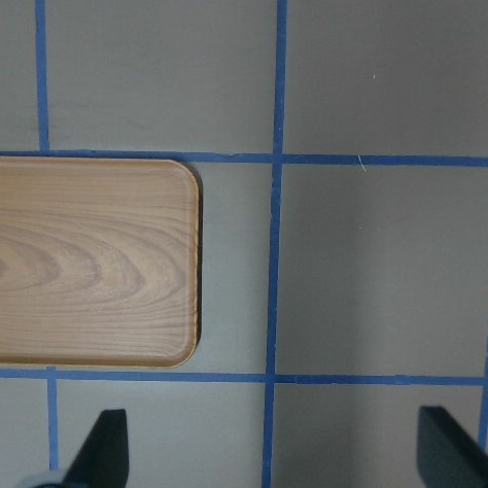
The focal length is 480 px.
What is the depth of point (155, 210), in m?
0.507
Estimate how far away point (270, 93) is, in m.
0.492
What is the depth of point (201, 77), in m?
0.490
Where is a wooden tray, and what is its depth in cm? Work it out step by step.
Position in the image: (45, 259)
Opposite edges: (48, 363), (52, 159)
Apparent span = √((52 - 48)² + (363 - 159)²) = 204 px
Physical span ≈ 22.3 cm
Distance from the camera = focal length × physical span / apparent span = 480 × 22.3 / 204 = 52.5 cm
